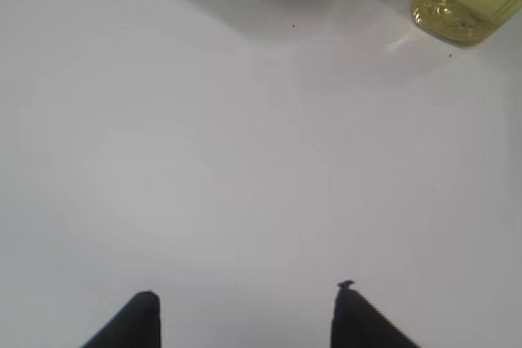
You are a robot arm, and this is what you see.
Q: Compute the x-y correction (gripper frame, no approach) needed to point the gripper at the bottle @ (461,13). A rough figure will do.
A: Right by 148 mm, up by 73 mm.
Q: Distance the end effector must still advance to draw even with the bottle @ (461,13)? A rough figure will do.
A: Approx. 252 mm.
